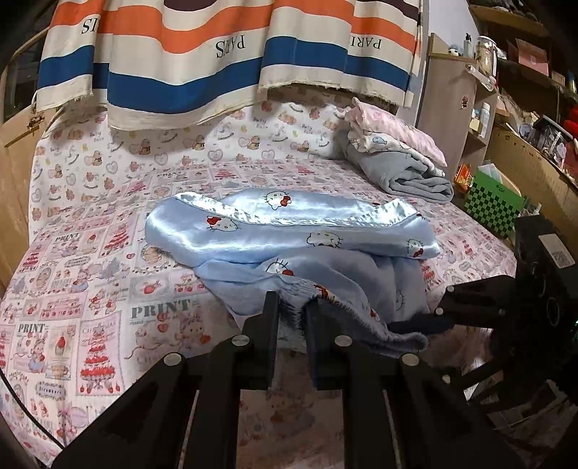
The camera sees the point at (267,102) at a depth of 43.9cm.
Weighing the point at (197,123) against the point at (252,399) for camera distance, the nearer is the point at (252,399).
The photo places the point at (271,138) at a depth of 49.2cm.
